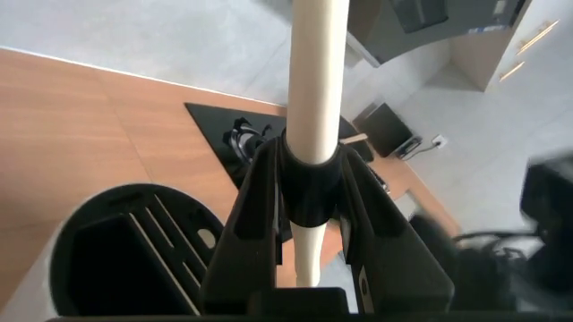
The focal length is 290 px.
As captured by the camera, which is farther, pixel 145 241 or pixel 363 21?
pixel 363 21

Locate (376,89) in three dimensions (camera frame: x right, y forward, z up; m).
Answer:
(0.488, 1.527, 0.400)

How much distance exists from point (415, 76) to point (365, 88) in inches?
19.13

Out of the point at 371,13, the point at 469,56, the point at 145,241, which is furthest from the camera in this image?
the point at 469,56

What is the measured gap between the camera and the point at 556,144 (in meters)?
1.614

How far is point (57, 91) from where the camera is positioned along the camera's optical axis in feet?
1.494

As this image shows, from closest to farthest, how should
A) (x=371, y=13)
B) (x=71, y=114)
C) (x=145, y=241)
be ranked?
1. (x=145, y=241)
2. (x=71, y=114)
3. (x=371, y=13)

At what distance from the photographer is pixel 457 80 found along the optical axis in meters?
1.847

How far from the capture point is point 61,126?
0.422m

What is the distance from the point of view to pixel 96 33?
1.757 ft

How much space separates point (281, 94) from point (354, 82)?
1.340 feet

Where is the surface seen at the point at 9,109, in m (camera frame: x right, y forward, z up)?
(-0.372, 0.383, 0.075)

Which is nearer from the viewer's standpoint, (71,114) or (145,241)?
(145,241)

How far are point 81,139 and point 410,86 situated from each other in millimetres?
1804

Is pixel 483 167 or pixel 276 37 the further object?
pixel 483 167

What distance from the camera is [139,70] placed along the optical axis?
25.94 inches

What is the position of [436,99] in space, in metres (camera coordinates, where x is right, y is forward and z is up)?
(1.013, 1.903, 0.436)

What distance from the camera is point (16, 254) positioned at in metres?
0.296

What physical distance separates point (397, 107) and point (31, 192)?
195.1 cm

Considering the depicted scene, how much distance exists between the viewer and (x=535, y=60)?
1620 mm

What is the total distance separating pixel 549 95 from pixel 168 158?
81.23 inches

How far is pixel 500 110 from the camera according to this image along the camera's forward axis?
5.698ft

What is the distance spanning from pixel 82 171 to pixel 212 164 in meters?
0.255
